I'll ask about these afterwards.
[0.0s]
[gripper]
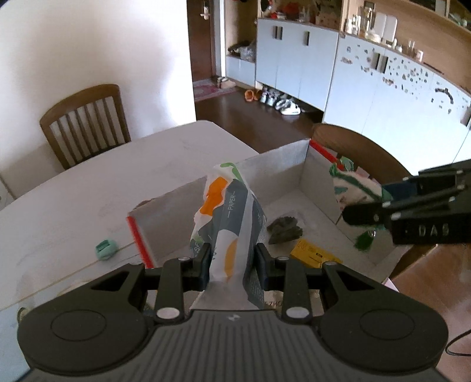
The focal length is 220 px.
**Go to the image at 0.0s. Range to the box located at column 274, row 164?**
~0.312 meters

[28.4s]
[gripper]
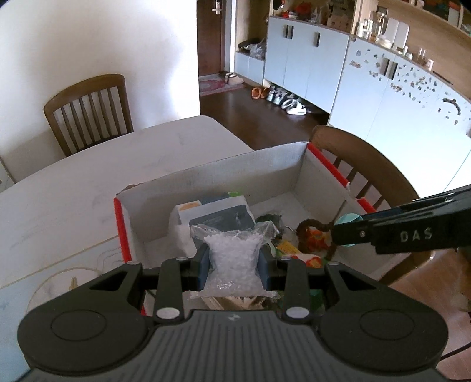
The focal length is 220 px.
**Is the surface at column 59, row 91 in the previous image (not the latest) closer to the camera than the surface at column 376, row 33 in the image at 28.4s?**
yes

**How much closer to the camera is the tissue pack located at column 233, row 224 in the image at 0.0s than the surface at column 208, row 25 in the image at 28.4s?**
2.072 meters

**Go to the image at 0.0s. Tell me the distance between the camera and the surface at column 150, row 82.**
~1.027 meters

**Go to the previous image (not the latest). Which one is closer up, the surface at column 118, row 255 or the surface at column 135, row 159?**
the surface at column 118, row 255

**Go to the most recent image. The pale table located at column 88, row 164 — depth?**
~0.426 meters

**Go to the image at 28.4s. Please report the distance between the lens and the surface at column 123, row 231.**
~0.205 meters

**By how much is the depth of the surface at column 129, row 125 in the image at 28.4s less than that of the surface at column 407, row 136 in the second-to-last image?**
0.202 meters

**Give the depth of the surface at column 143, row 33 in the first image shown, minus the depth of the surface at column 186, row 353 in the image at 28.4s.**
0.770 meters

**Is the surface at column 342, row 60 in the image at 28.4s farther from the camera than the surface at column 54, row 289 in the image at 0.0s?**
yes

